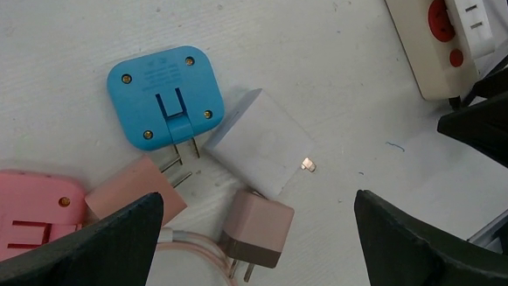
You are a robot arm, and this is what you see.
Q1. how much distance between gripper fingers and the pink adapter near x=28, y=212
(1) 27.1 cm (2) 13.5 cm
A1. (2) 13.5 cm

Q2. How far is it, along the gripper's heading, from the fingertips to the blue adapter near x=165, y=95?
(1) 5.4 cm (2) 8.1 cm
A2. (2) 8.1 cm

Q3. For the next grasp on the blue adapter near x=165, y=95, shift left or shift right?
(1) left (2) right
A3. (1) left

